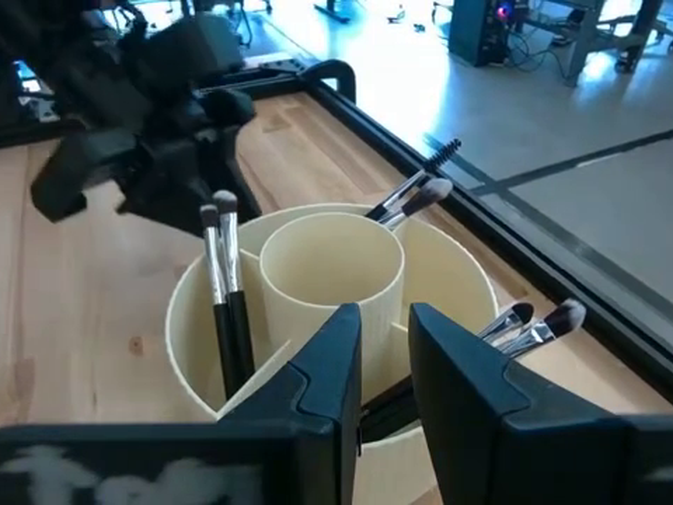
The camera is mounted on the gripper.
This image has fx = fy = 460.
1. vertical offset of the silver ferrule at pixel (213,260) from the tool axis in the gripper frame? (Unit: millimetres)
down by 30 mm
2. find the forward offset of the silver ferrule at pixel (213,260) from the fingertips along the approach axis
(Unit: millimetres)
about 116 mm
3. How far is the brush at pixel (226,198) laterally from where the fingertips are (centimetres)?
left by 8 cm
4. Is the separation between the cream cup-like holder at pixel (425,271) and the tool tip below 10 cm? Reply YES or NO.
NO
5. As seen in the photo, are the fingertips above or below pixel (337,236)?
below
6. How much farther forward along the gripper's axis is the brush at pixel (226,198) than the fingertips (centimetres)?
about 14 cm
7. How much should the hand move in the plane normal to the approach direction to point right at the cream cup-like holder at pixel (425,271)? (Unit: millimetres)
right by 30 mm, down by 44 mm
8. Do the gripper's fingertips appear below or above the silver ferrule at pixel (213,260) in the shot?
below
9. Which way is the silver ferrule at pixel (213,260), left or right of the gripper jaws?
left
